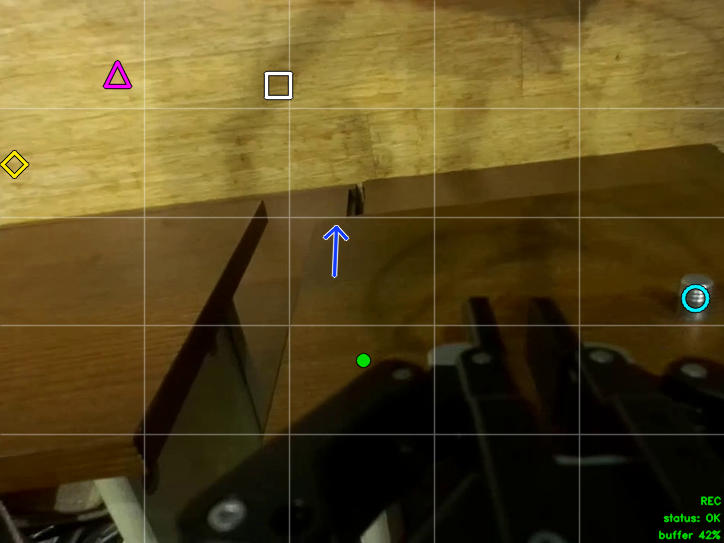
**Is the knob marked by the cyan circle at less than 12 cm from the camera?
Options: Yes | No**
No

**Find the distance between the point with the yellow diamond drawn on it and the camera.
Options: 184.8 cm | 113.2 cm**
113.2 cm

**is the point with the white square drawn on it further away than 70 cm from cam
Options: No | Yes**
Yes

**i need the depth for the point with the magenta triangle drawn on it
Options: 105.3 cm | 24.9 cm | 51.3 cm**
105.3 cm

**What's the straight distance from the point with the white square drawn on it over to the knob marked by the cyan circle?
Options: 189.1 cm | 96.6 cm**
96.6 cm

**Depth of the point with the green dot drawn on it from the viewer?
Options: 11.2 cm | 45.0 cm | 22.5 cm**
22.5 cm

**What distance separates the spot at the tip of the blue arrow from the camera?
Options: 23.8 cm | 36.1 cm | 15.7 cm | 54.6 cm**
36.1 cm

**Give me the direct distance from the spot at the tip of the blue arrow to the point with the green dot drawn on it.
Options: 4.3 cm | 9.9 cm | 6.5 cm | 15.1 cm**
15.1 cm

